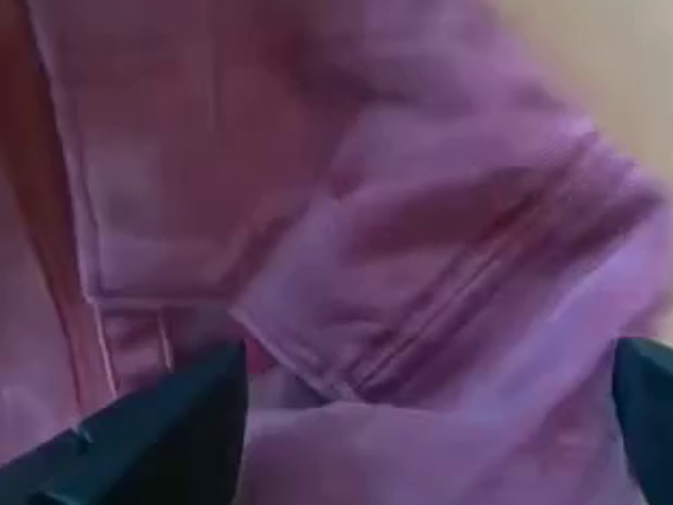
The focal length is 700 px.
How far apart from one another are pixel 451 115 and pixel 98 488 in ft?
0.400

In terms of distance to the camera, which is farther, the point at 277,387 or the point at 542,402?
the point at 277,387

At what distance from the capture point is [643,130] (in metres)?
0.161

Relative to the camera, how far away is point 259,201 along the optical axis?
0.595ft

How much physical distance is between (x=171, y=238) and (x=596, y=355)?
0.109 meters

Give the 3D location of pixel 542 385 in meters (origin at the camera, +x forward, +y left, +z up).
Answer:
(0.163, -0.049, -0.031)

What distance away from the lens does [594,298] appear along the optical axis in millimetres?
161

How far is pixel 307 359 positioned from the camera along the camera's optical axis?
0.182 meters

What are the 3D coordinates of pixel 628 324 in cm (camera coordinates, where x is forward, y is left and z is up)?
(16.1, -6.9, -1.7)

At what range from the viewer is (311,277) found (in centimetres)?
17.9

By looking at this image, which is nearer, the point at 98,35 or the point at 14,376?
the point at 98,35

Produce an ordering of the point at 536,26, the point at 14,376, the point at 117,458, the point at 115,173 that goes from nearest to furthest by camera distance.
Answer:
the point at 117,458 → the point at 536,26 → the point at 115,173 → the point at 14,376

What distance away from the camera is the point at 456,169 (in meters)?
0.163

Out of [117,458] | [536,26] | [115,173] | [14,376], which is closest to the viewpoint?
[117,458]

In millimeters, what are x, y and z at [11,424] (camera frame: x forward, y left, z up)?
(222, 100, -53)

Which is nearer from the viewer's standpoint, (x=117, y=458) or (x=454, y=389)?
(x=117, y=458)

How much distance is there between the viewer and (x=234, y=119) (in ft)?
0.576

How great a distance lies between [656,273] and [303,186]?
0.089m

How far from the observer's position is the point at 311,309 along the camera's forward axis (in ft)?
0.590

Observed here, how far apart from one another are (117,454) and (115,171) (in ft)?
0.392

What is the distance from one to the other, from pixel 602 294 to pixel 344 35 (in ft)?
0.282

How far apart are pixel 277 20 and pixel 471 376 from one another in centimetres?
9.8

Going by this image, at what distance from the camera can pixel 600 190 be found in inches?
6.22
